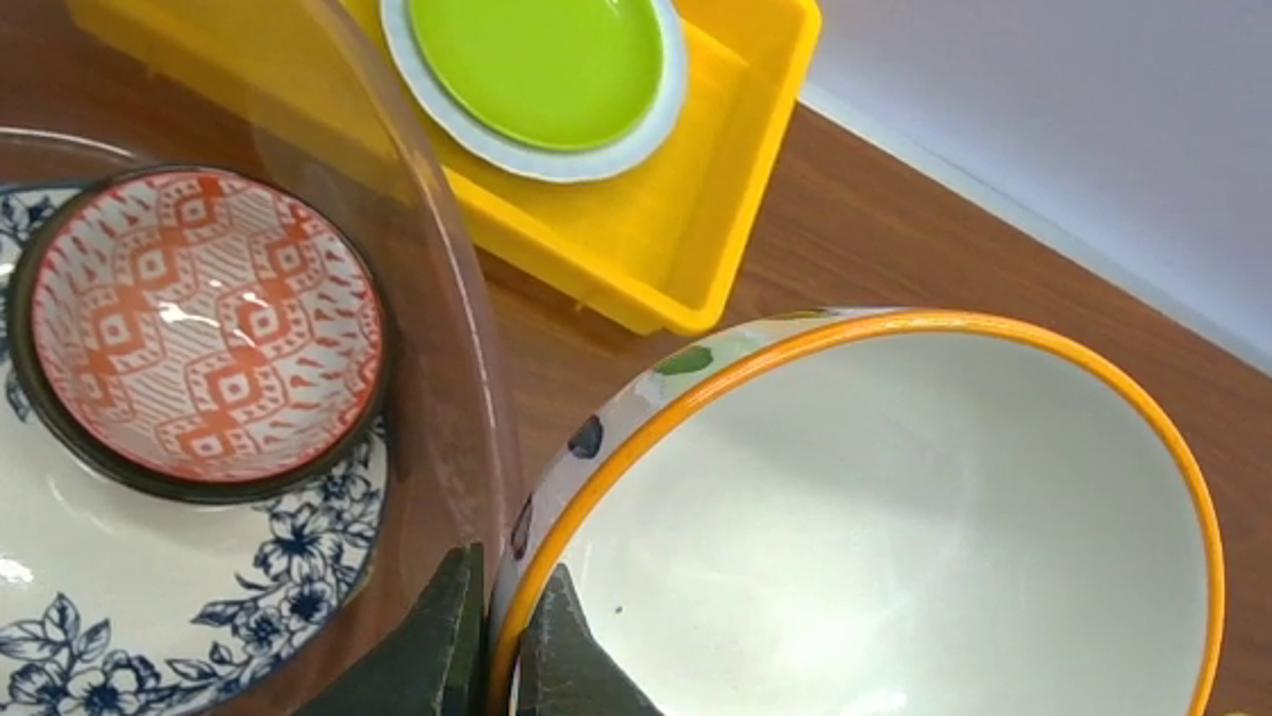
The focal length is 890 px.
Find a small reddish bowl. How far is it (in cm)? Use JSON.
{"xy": [198, 335], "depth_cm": 35.4}
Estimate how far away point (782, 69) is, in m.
0.536
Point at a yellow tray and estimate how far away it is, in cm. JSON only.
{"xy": [643, 246], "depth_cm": 53.4}
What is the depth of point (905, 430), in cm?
15.0
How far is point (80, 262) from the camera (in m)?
0.310
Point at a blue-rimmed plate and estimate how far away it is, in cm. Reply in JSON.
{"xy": [23, 596], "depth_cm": 32.1}
